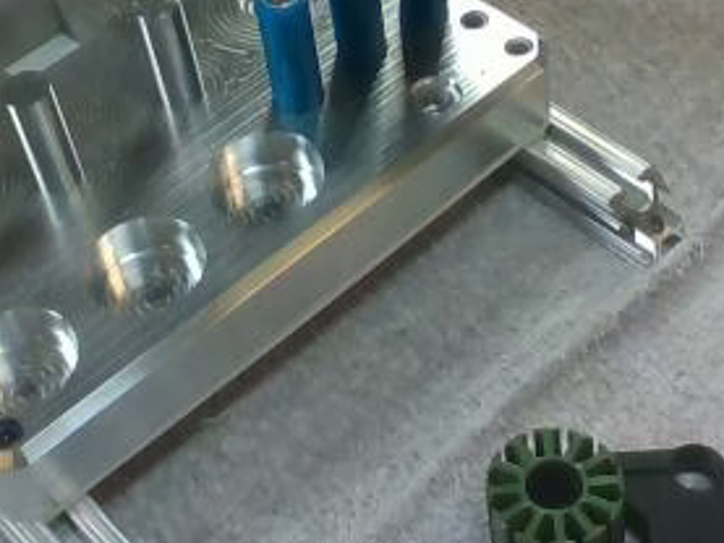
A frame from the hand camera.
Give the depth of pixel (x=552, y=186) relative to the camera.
Roughly 56.2 centimetres from the viewpoint.
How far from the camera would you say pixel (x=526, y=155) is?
Estimated at 56.0 centimetres.
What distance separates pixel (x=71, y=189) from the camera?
I'd say 52.4 centimetres.
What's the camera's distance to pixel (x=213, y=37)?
Looks like 56.5 centimetres.
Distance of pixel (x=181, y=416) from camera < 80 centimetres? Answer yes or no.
Yes.
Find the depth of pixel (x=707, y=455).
The depth is 48.3 centimetres.
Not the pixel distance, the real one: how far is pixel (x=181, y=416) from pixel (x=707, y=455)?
Estimated: 16.1 centimetres.
